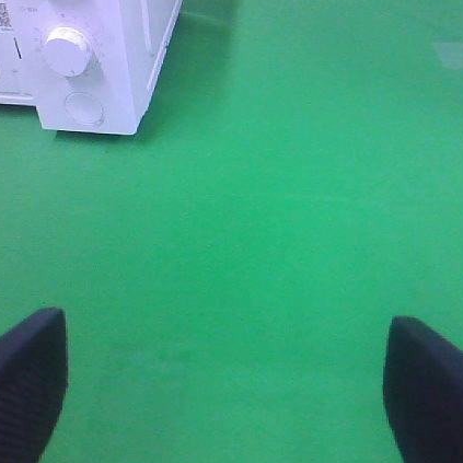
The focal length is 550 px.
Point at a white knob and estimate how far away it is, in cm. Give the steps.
Position in the image: (68, 53)
Opposite edges: (57, 72), (77, 31)
Apparent size = sqrt((77 - 57)^2 + (72 - 31)^2) = 46 px
Physical size: about 3.9 cm
Depth = focal length * physical size / apparent size = 550 * 3.9 / 46 = 46.6 cm
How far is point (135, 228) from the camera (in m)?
0.47
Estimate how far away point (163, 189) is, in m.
0.50
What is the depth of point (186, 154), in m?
0.53
